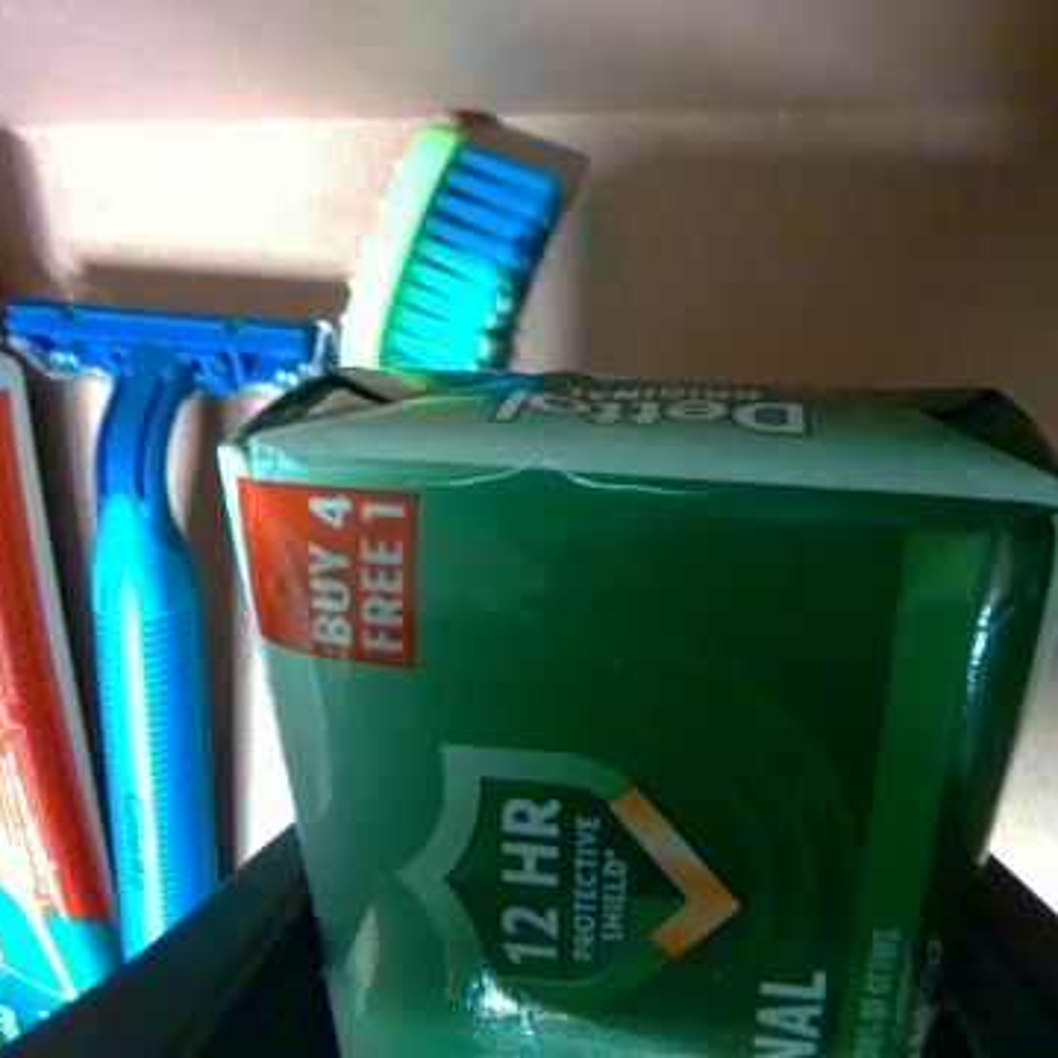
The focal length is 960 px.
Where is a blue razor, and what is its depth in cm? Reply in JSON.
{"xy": [142, 648], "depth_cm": 11.9}
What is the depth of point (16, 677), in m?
0.122
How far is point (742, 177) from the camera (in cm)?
11.3
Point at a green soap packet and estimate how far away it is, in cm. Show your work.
Location: (639, 706)
Opposite edges: (277, 714), (1024, 714)
Size in pixels = 1024 − 277 = 747 px
True size ≈ 4.8 cm
Distance from the camera = focal length × true size ÷ size in pixels = 960 × 4.8 ÷ 747 = 6.2 cm
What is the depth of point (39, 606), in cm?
12.5
